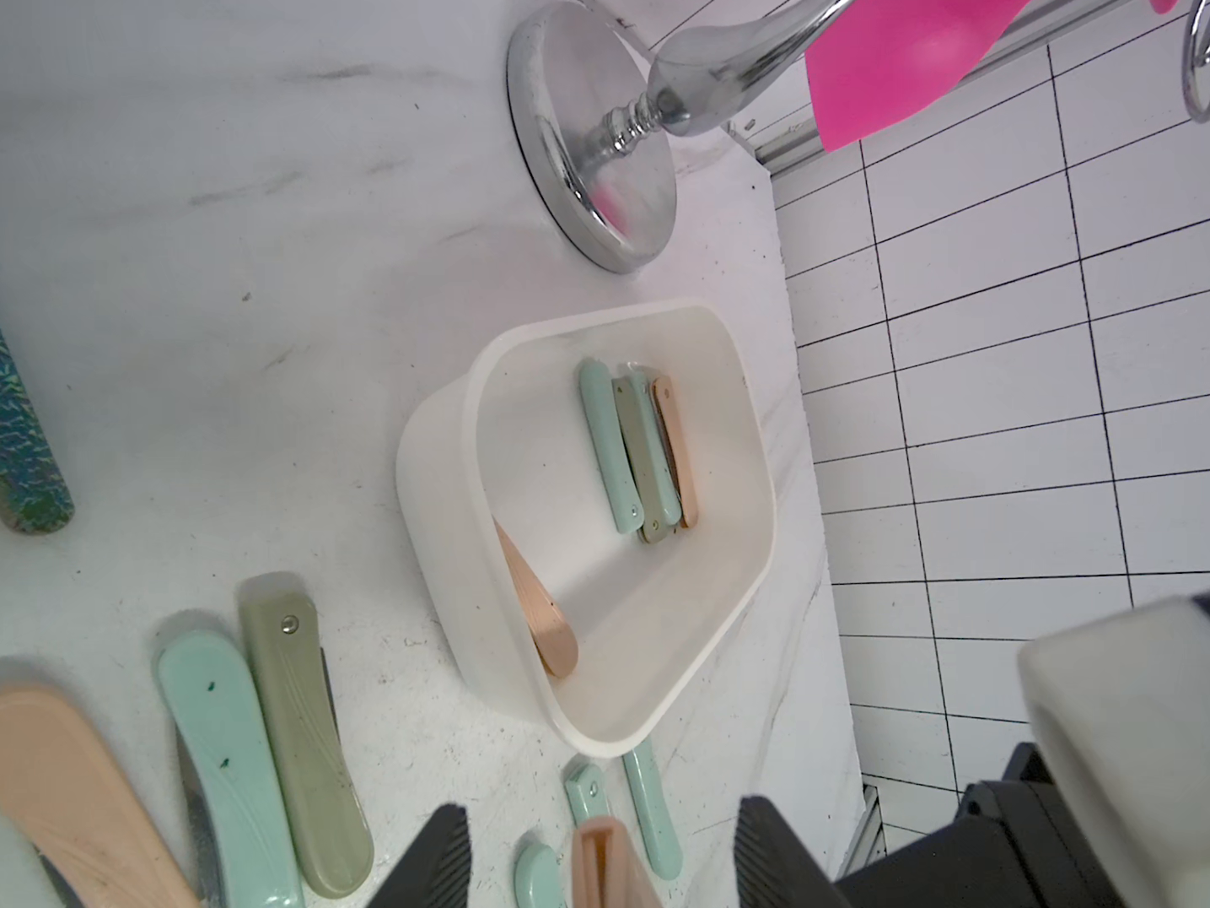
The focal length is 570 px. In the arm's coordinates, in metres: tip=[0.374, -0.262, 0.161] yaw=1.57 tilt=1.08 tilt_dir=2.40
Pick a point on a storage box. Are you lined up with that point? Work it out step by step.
Storage box: at (436, 520)
Going straight down, the gripper lands at: (582, 823)
Gap right in the picture ≈ 0.045 m, ignoring height (the point only appears left of the landing spot because of the viewpoint)
Gap up in the picture ≈ 0.070 m
Picture right, in the arm's axes = (cos(yaw), sin(yaw)) = (cos(1.57), sin(1.57)) = (0.001, 1.000)
Picture up, in the arm's axes = (-sin(yaw), cos(yaw)) = (-1.000, 0.001)
Move = gap right × picture right + gap up × picture up = 0.045 × (0.001, 1.000) + 0.070 × (-1.000, 0.001) = (-0.070, 0.045) m
New position = tip + move = (0.374, -0.262) + (-0.070, 0.045) = (0.304, -0.217) m
Length of the move = √((-0.070)² + 0.045²) = 0.083 m
Lined up (within 0.02 m)? 0.083 ≥ 0.02, so no
